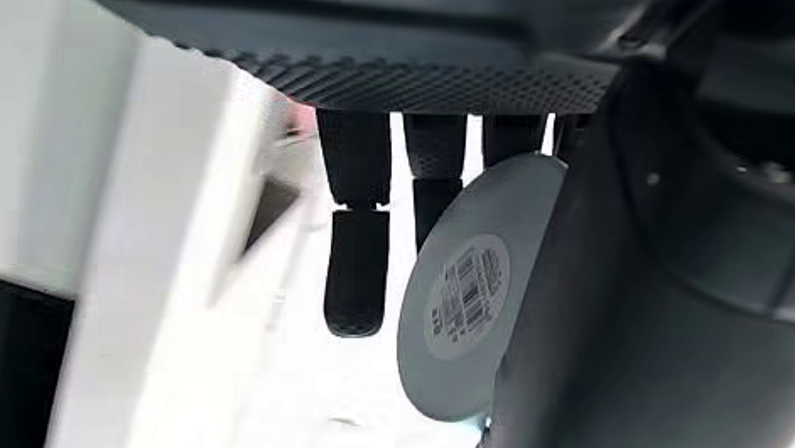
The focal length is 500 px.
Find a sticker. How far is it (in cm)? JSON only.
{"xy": [470, 291], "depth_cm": 12.1}
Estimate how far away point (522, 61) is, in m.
0.064
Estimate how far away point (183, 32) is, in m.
0.063
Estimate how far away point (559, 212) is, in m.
0.063
